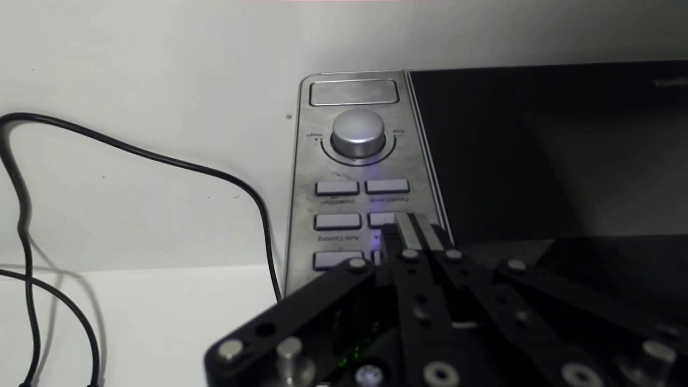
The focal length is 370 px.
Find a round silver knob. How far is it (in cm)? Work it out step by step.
Location: (359, 131)
Edges: (331, 133), (384, 133)
Size in pixels = 384 - 331 = 53 px
Physical size ≈ 3.0 cm
Distance from the camera = focal length * physical size / size in pixels = 370 * 3.0 / 53 = 20.9 cm
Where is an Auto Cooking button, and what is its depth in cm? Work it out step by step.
Location: (337, 222)
Edges: (314, 222), (360, 221)
Size in pixels = sqrt((360 - 314)^2 + (222 - 221)^2) = 46 px
Physical size ≈ 2.3 cm
Distance from the camera = focal length * physical size / size in pixels = 370 * 2.3 / 46 = 18.5 cm
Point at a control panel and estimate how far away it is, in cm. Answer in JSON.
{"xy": [306, 177], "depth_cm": 20.3}
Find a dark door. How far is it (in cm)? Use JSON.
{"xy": [537, 156], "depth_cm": 21.1}
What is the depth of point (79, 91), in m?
0.292
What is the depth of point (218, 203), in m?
0.405
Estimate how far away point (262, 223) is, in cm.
42.5
